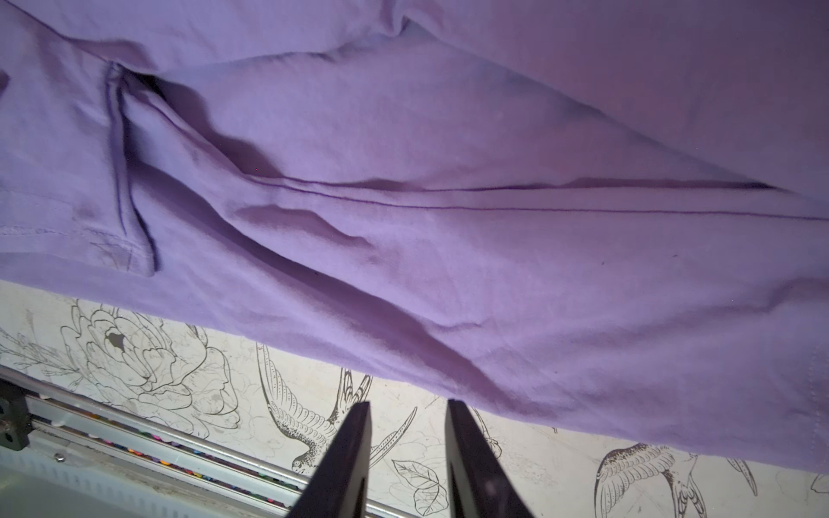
### Work out how far left or right the lavender cloth at (467, 206) is from the claw. Tell me briefly.
Should be 2.9 centimeters to the right.

### Which one, up or down in the camera frame, makes the tool point straight at the lavender cloth at (467, 206)? Tell me briefly.
Up in the wrist-cam view.

### By how much should the gripper move forward to bring its tips level with the lavender cloth at (467, 206)? Tell me briefly.
About 8.0 centimeters, forward only.

